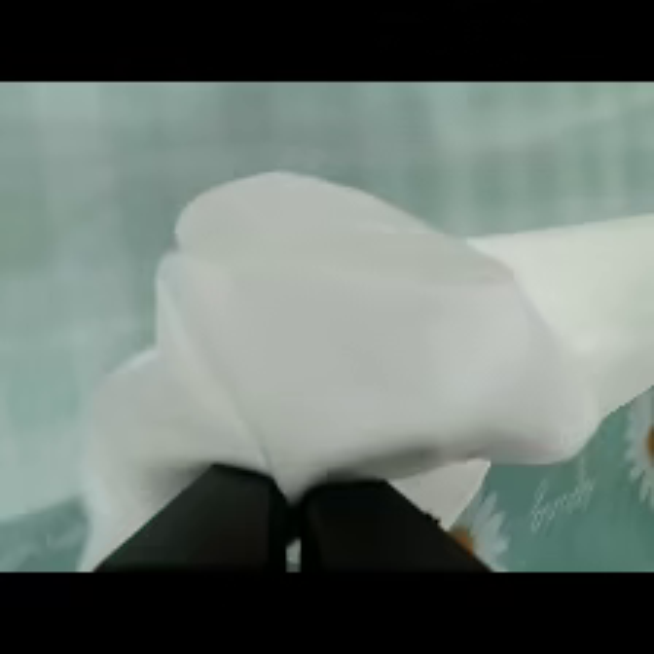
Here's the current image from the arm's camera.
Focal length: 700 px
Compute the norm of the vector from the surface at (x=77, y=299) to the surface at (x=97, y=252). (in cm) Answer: 2.8 cm.
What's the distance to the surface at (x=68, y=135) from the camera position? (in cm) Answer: 37.3 cm.
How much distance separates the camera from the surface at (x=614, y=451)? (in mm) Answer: 661 mm.
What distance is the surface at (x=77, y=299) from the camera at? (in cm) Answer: 38.3 cm.
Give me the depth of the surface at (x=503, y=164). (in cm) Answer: 57.4 cm.
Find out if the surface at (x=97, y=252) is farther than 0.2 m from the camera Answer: Yes.
